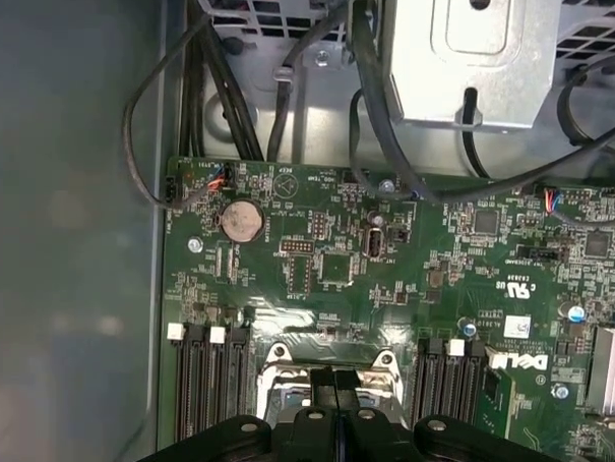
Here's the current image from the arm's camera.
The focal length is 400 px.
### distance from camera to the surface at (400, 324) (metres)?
Somewhere near 0.210 meters.

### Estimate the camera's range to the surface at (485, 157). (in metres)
Looks like 0.214 meters.

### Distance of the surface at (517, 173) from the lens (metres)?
That's 0.215 meters.

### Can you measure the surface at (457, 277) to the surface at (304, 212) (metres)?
Somewhere around 0.086 meters.

